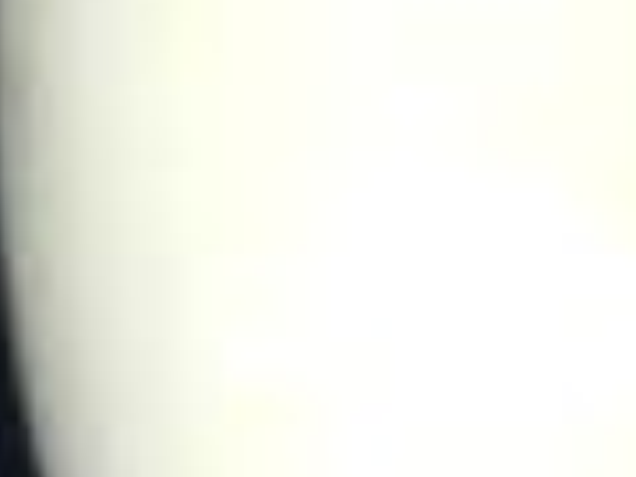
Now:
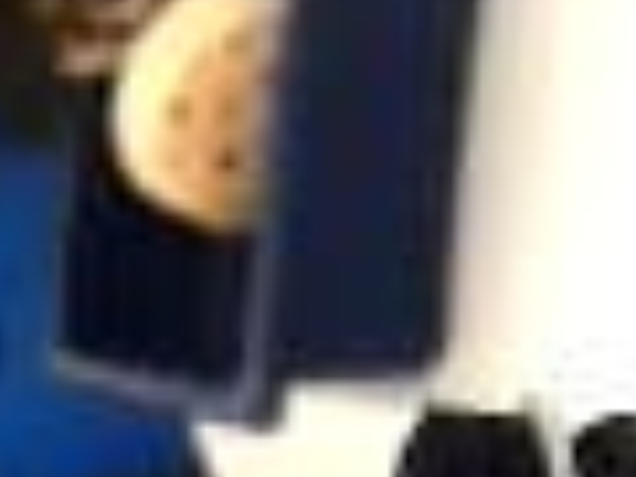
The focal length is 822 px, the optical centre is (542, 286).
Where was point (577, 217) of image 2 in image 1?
[120, 458]
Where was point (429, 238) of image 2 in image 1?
[14, 473]
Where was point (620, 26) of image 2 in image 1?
[105, 233]
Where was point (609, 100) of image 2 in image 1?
[113, 326]
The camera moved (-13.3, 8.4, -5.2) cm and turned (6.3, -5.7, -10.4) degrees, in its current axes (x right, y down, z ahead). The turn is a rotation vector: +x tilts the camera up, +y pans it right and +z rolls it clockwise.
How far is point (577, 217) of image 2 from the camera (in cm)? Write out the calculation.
Match in image 1: (120, 458)
Lens distortion: too large to triangulate
Depth ≈ 30.0 cm
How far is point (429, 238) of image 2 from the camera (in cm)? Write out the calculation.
Match in image 1: (14, 473)
Lens distortion: too large to triangulate
Depth ≈ 32.8 cm
